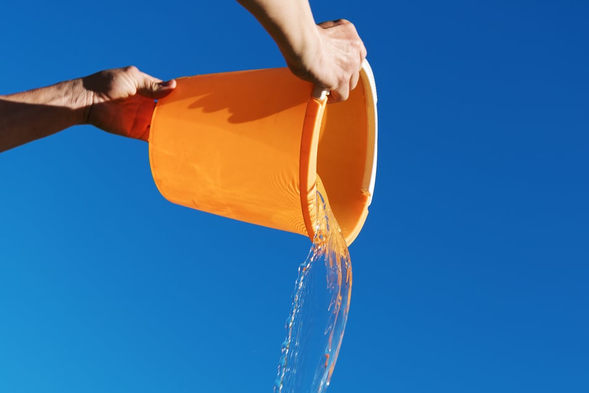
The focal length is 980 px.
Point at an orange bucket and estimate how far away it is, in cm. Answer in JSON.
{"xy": [266, 149], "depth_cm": 133.1}
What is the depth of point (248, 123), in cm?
134.7
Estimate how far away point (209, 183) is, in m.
1.387
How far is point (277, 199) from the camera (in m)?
1.349
